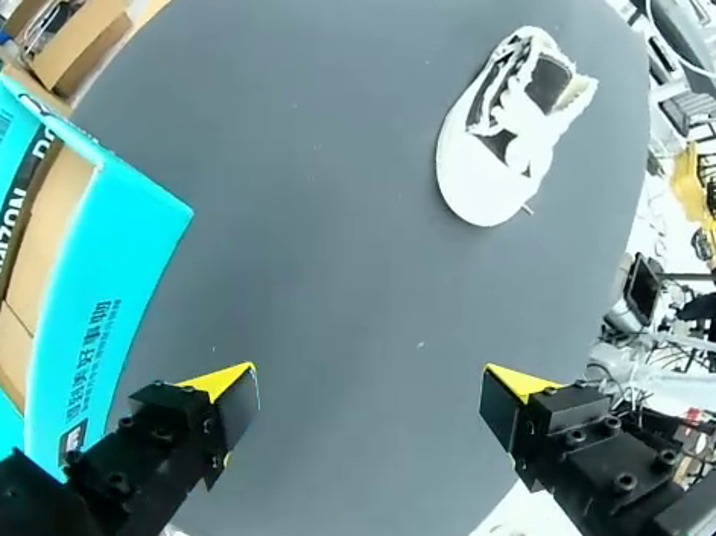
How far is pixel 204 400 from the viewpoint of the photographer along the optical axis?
0.250 feet

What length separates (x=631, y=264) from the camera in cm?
84.2

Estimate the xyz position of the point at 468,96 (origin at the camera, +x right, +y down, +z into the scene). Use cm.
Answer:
(10.8, -16.8, 26.9)

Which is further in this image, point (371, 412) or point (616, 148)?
point (616, 148)

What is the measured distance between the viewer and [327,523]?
0.272 metres

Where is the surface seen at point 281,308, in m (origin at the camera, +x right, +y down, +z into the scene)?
(-0.065, 0.035, 0.268)

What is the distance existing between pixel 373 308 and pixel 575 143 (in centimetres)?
32.3

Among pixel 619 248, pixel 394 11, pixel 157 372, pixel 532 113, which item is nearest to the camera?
pixel 532 113

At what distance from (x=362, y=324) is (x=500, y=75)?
10.37 inches

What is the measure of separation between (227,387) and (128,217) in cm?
14.5

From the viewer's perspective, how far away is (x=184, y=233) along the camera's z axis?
0.840 ft

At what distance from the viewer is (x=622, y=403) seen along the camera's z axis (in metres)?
0.821

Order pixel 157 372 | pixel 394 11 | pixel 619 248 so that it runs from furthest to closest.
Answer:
pixel 619 248
pixel 394 11
pixel 157 372

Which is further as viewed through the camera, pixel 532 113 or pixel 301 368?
pixel 301 368

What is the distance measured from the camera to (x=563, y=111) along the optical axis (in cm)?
21.0

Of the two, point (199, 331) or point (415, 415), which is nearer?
point (199, 331)

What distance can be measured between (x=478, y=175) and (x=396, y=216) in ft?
0.265

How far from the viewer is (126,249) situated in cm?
17.7

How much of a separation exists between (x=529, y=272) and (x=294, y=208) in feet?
0.794

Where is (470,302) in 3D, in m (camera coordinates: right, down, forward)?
(0.106, 0.034, 0.291)

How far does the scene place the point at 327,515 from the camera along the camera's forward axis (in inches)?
10.72

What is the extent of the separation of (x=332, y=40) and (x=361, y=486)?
46.6cm

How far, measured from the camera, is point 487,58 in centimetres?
29.7
